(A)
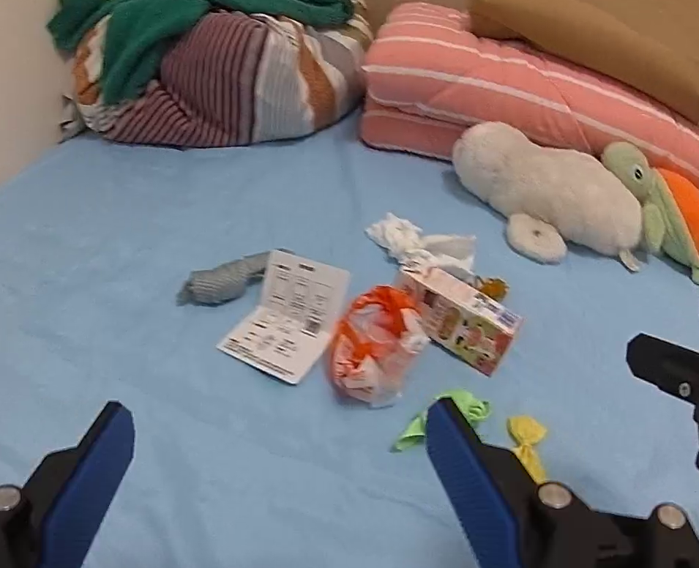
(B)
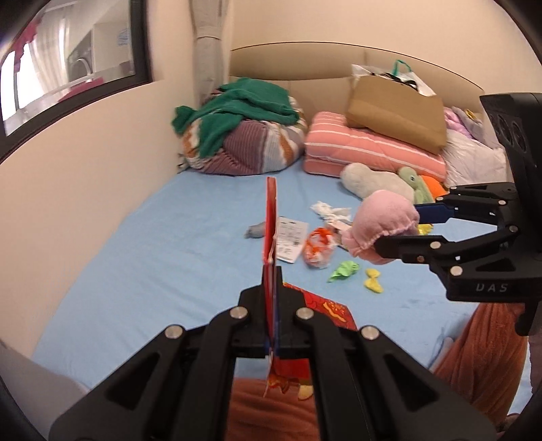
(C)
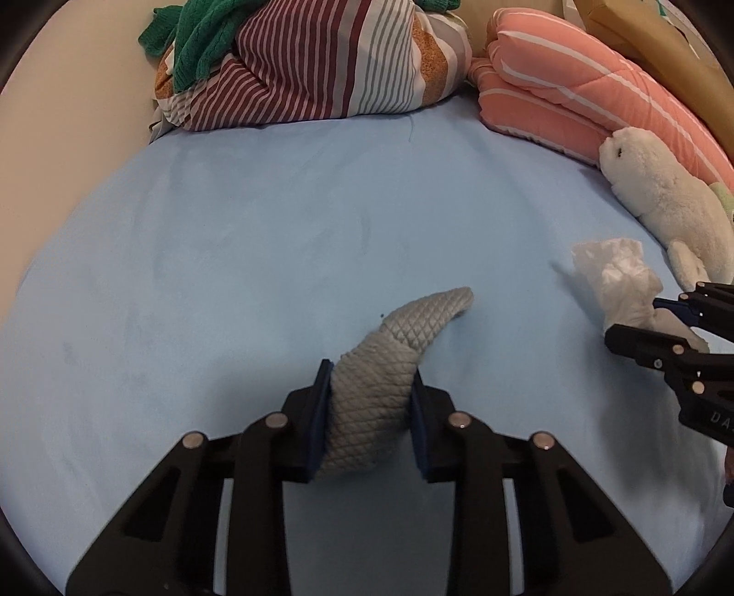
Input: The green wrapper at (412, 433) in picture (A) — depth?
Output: roughly 32 centimeters
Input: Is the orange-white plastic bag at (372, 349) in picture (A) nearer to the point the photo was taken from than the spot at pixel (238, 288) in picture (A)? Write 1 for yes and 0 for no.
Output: 1
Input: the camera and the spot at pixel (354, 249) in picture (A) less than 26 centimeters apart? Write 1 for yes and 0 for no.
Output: 0
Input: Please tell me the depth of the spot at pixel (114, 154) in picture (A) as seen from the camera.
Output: roughly 68 centimeters
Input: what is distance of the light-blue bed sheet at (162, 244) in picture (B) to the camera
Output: roughly 57 centimeters
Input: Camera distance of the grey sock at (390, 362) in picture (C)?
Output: roughly 10 centimeters
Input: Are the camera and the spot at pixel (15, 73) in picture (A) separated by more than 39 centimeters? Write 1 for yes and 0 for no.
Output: 1
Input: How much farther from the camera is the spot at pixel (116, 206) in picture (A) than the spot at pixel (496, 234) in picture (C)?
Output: 39 centimeters
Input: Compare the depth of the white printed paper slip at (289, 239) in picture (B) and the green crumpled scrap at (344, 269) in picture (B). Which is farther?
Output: the white printed paper slip
